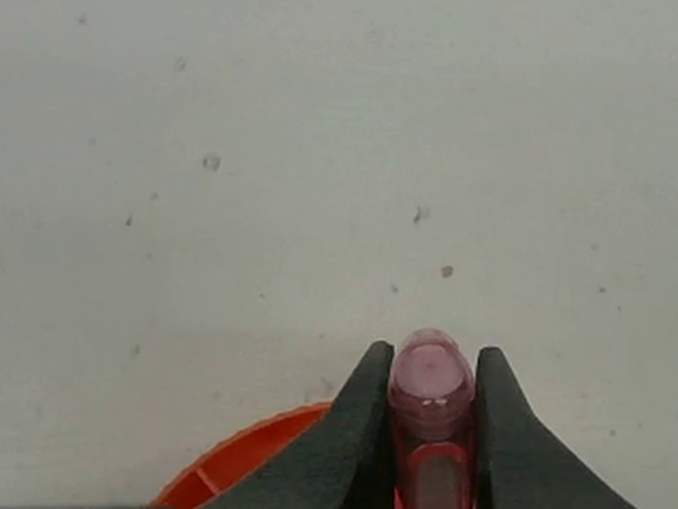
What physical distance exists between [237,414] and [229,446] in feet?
0.332

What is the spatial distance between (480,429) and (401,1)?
31.4 centimetres

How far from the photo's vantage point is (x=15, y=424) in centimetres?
32.5

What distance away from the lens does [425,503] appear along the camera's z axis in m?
0.126

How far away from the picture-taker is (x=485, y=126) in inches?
14.81

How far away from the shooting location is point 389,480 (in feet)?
0.357

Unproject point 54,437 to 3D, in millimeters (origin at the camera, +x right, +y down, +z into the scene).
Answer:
(-103, 68, 325)

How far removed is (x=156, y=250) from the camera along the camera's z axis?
0.348 metres

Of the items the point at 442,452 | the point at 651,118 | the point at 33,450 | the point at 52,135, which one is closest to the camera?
the point at 442,452

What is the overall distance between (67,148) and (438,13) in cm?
17.3

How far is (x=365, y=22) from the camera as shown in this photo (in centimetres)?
38.6

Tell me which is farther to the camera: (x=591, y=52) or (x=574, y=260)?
(x=591, y=52)

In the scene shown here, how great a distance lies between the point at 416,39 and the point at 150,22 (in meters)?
0.116

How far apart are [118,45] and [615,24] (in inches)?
9.08

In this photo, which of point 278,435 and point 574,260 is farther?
point 574,260

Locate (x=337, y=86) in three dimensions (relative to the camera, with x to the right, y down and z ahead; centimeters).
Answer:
(0.1, -7.5, 37.6)

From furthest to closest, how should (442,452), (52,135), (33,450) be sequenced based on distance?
(52,135), (33,450), (442,452)

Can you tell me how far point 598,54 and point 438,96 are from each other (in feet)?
0.281

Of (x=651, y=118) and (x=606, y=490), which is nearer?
(x=606, y=490)

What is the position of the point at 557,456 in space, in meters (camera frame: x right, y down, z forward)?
(0.025, 0.024, 0.094)

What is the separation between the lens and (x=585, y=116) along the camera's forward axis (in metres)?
0.382

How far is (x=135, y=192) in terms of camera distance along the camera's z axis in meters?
0.354

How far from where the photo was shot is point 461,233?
1.182ft
